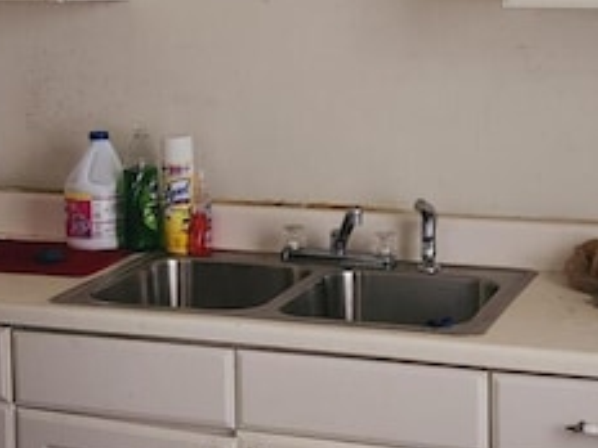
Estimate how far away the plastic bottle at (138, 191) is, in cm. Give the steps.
Edge pixels: (139, 129), (142, 252)
Physical size ≈ 25.0 cm
Size in the image = √((142 - 139)² + (252 - 129)²) = 123 px
Focal length ≈ 1450 px
Depth = focal length · physical size / size in the image = 1450 · 25.0 / 123 = 294.7 cm
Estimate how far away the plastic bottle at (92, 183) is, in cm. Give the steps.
Edge pixels: (94, 130), (91, 251)
Physical size ≈ 24.3 cm
Size in the image = √((94 - 91)² + (251 - 130)²) = 121 px
Depth = focal length · physical size / size in the image = 1450 · 24.3 / 121 = 291.2 cm
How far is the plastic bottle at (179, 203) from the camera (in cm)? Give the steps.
Edge pixels: (177, 136), (177, 257)
Physical size ≈ 24.1 cm
Size in the image = 257 - 136 = 121 px
Depth = focal length · physical size / size in the image = 1450 · 24.1 / 121 = 288.8 cm
